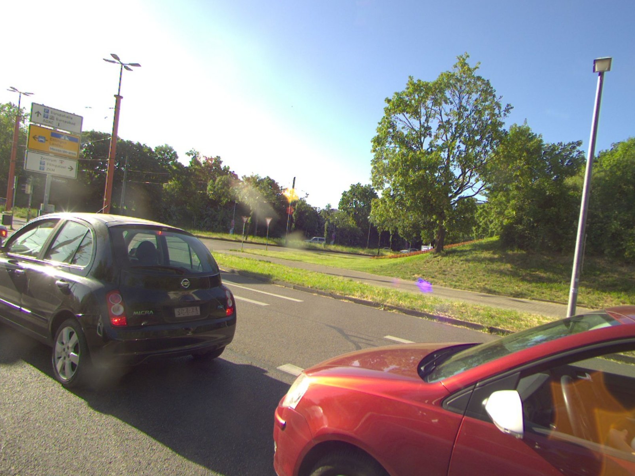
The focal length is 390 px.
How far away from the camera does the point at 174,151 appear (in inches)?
2986

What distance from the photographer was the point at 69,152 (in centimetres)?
2157

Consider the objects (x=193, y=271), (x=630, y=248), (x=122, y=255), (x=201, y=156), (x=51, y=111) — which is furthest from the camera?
(x=201, y=156)

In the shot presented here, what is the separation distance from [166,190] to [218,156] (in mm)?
14067

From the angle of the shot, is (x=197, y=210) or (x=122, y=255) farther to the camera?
(x=197, y=210)

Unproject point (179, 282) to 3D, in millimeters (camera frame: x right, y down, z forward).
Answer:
(-1339, 419, 3896)

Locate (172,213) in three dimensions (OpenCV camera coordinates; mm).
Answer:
(-25914, -4257, 72166)

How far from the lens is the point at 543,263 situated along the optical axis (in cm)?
1838

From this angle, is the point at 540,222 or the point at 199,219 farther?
the point at 199,219

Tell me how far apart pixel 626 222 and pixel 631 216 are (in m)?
0.37

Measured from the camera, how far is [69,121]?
21.4m

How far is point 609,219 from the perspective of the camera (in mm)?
17908

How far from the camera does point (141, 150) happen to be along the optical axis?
68171 millimetres

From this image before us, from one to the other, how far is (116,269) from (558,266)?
63.3ft

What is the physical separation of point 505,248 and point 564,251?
11.5ft

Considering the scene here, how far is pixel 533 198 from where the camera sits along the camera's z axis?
63.8ft

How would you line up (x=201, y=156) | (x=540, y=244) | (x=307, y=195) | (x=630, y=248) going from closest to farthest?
(x=630, y=248), (x=540, y=244), (x=307, y=195), (x=201, y=156)

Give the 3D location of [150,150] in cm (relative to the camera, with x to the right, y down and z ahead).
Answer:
(-3060, -1538, 7449)

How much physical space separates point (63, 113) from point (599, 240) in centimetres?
2742

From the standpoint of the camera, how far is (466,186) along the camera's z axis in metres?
23.4

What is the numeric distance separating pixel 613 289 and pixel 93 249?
17.9 m

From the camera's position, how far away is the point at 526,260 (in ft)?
63.2

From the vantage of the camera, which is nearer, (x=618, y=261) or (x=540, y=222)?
(x=618, y=261)
